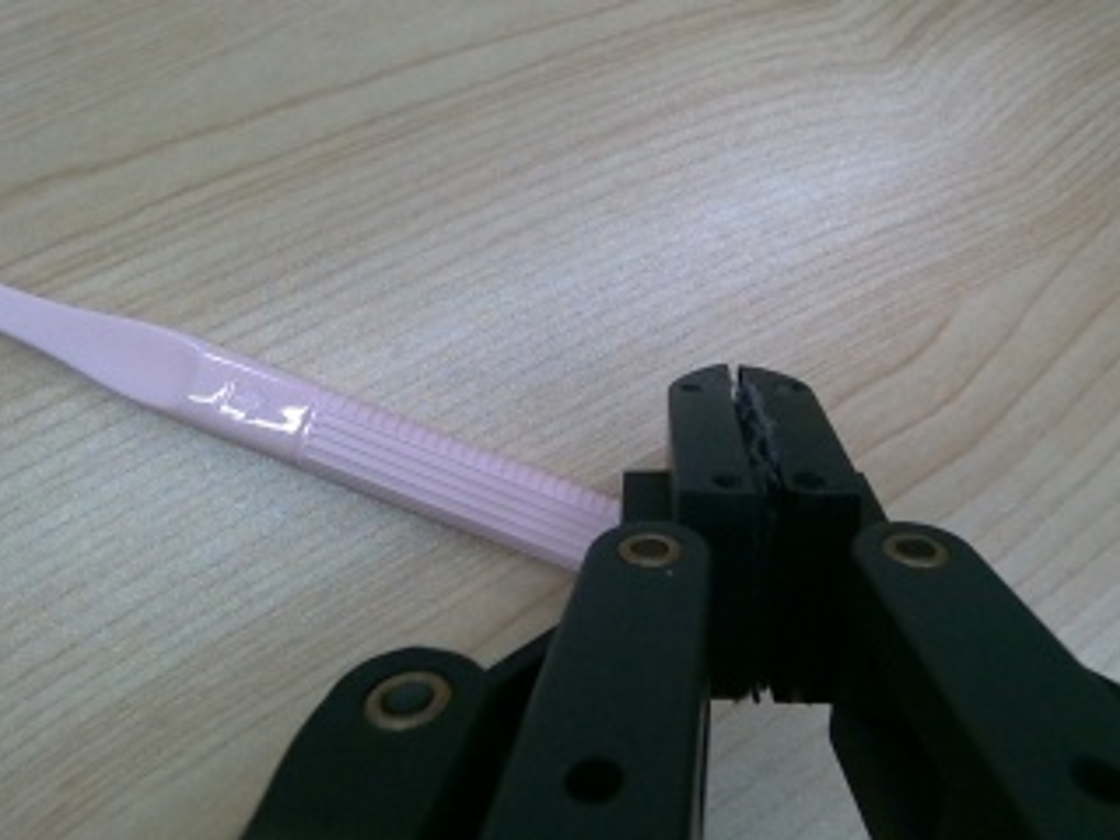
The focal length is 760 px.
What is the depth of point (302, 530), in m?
0.11
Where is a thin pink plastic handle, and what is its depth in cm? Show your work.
Pixel: (355, 449)
Edges: (245, 442), (272, 374)
Size in pixels = sqrt((272 - 245)^2 + (442 - 374)^2) = 73 px
Real size: about 1.1 cm
Depth = focal length * real size / size in pixels = 760 * 1.1 / 73 = 11.5 cm
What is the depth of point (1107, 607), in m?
0.13
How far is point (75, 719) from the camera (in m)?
0.10
